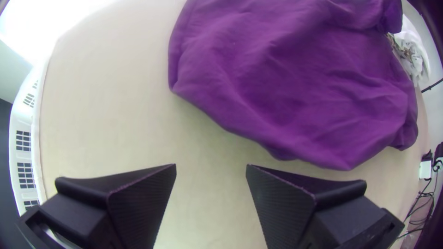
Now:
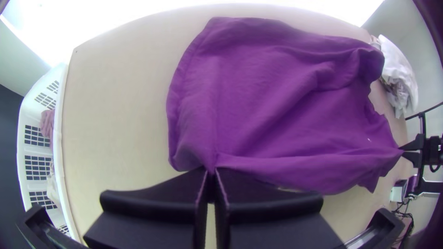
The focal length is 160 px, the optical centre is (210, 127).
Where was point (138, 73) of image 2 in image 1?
[116, 40]
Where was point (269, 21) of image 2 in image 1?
out of view
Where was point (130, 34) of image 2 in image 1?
[111, 9]
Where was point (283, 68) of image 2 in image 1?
[298, 6]
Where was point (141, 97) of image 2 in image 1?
[118, 65]
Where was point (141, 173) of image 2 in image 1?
[116, 165]
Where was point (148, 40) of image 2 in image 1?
[130, 8]
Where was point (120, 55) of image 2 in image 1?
[98, 29]
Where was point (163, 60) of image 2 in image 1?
[146, 21]
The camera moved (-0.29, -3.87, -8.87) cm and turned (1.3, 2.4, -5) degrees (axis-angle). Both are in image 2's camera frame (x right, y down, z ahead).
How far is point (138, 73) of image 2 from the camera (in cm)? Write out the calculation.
Same point in image 1: (116, 40)
Lens distortion: too large to triangulate
Estimated depth ~ 27.9 cm
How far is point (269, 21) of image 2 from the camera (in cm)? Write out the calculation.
Same point in image 1: out of view, so can't triangulate
Estimated depth ~ 24.1 cm
